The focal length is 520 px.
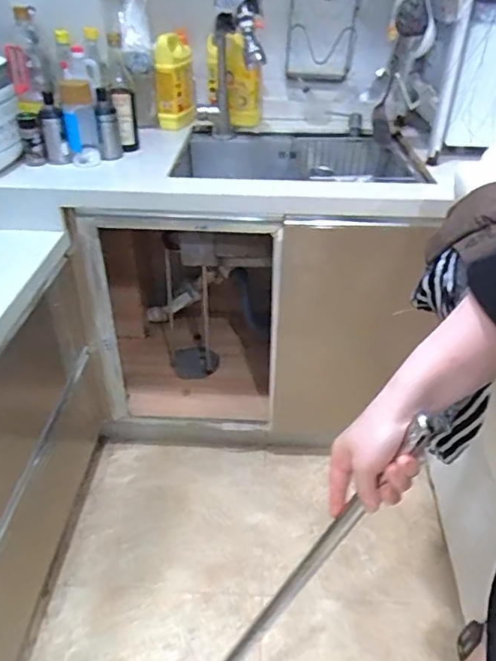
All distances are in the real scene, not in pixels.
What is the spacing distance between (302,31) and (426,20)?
0.422 m

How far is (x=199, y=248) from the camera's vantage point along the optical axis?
126.8 cm

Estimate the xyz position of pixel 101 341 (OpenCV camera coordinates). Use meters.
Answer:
(-0.376, 0.027, 1.333)

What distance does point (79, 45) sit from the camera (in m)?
1.207

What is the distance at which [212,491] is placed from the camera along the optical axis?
1.445 metres

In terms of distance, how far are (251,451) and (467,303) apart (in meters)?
1.197

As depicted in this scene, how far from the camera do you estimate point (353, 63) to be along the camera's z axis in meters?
1.462

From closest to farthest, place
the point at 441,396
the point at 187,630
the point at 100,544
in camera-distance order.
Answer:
1. the point at 441,396
2. the point at 187,630
3. the point at 100,544

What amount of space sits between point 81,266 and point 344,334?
0.843 meters

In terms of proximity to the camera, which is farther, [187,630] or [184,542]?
[184,542]

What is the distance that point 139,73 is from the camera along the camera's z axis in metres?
1.359

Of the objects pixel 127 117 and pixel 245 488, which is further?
pixel 245 488

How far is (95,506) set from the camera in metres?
1.389

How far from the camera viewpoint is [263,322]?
1646 mm

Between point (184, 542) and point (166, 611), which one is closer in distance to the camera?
point (166, 611)

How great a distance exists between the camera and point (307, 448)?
159.0cm

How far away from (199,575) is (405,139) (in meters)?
1.272

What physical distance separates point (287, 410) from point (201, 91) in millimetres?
981

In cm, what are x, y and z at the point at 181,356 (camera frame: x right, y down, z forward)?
(-22.6, 8.9, 175.8)

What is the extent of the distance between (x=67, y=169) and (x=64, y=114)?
118 millimetres

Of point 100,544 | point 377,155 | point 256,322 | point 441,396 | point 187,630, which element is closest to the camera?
point 441,396

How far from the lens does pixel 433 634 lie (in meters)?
1.153

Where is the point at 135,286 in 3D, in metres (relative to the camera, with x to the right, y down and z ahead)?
(-0.368, -0.142, 1.702)
